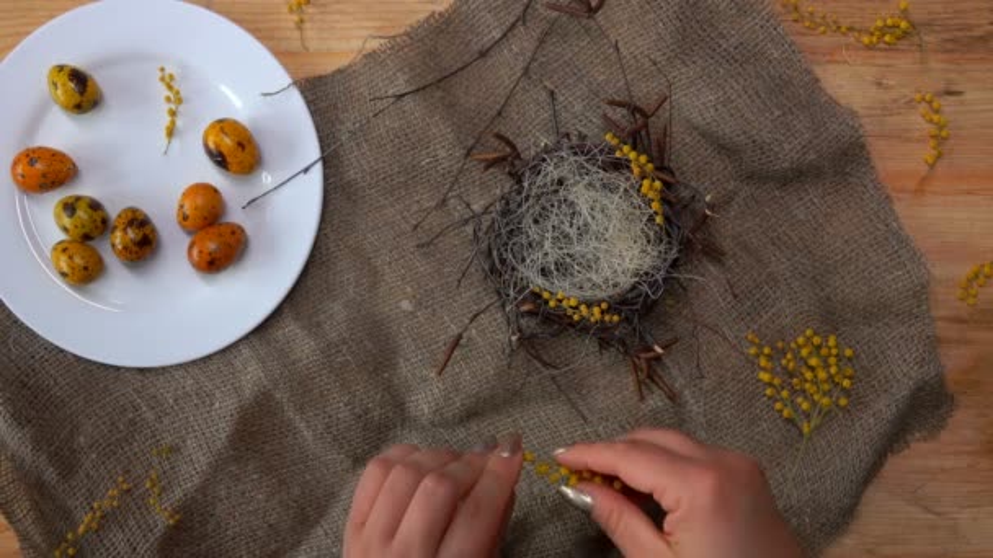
- Find the bigger object: the orange speckled egg @ [41, 170] or the dried twig @ [485, 129].
- In the comparison of the orange speckled egg @ [41, 170] and the dried twig @ [485, 129], the larger is the dried twig.
- would the yellow flower sprig @ [805, 377] be more than 100 millimeters across
Yes or no?
- no
- teleop here, will the dry straw inside nest @ [578, 230] fit between the pads at 200 millimeters open? Yes or no?
- yes
- How broad is the orange speckled egg @ [41, 170] (millimetres)?
- The span of the orange speckled egg @ [41, 170] from edge to edge is 24 millimeters.
